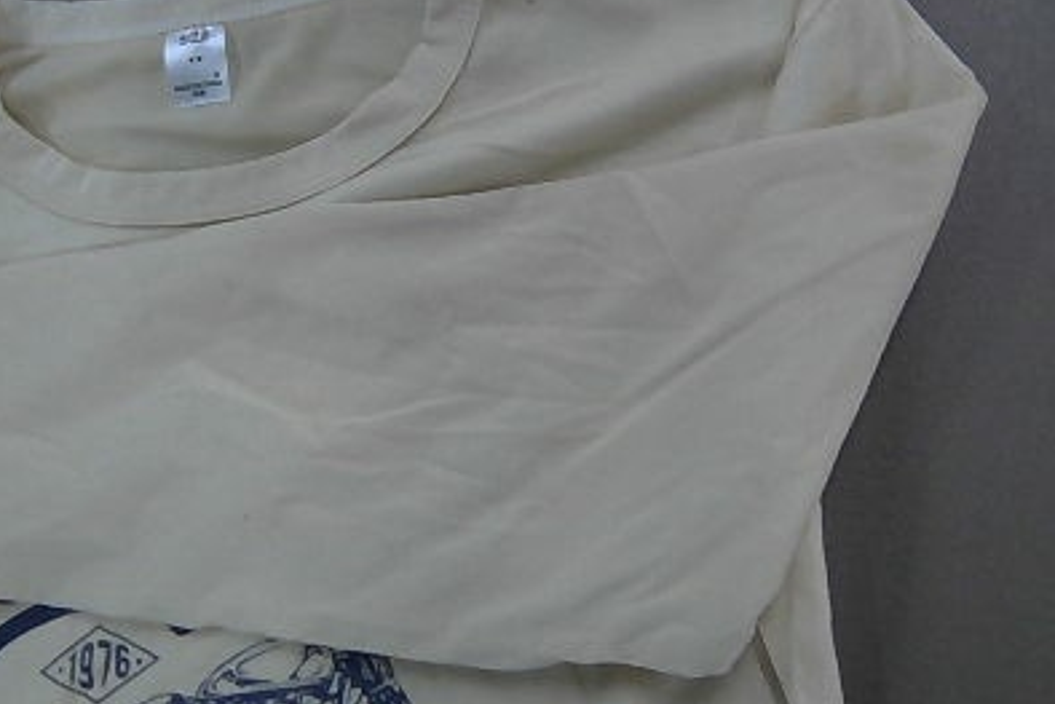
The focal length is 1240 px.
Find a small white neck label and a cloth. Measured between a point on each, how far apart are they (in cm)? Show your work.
Small white neck label: pixel (194, 54), depth ≈ 40.0 cm
Cloth: pixel (443, 346), depth ≈ 36.6 cm
Gap across the image ≈ 12.4 cm
Depth gap = 40.0 − 36.6 = 3.4 cm
Straight-line distance = √(gap across the image² + depth gap²) = √(12.4² + 3.4²) = 12.9 cm
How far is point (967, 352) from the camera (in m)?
0.337
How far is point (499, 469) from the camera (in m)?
0.355
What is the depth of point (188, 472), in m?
0.376
